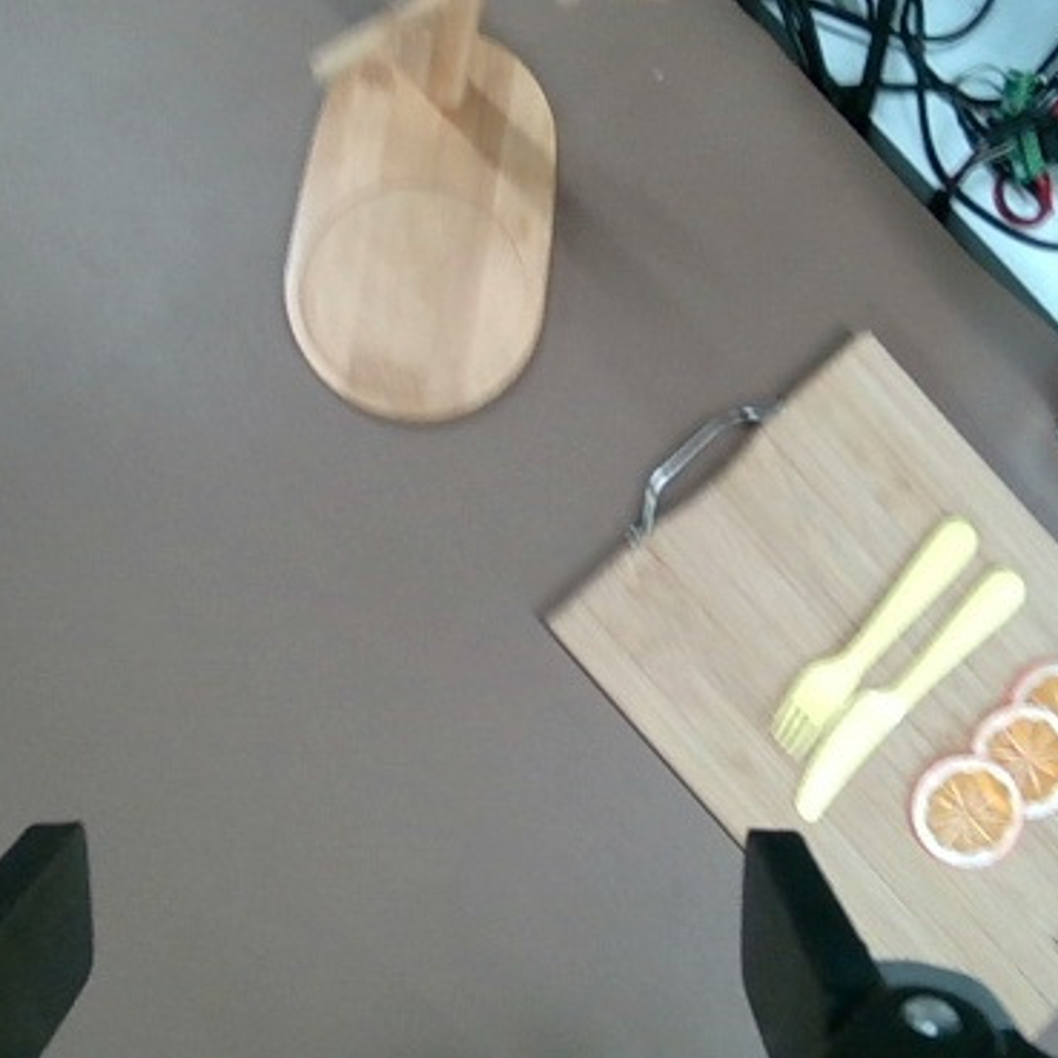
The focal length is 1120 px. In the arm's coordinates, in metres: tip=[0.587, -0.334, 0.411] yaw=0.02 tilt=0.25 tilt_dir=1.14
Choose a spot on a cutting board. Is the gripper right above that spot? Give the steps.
Cutting board: at (752, 580)
Where the gripper would land: (378, 705)
Offset right in the image ≈ 0.196 m
Offset up in the image ≈ 0.060 m
Image right, in the arm's axes = (cos(yaw), sin(yaw)) = (cos(0.02), sin(0.02)) = (1.000, 0.020)
Image up, in the arm's axes = (-sin(yaw), cos(yaw)) = (-0.020, 1.000)
Move = offset right × image right + offset up × image up = 0.196 × (1.000, 0.020) + 0.060 × (-0.020, 1.000) = (0.195, 0.064) m
Target = tip + move = (0.587, -0.334) + (0.195, 0.064) = (0.782, -0.270) m
Length of the move = √(0.195² + 0.064²) = 0.205 m
Lined up (within 0.02 m)? 0.205 ≥ 0.02, so no
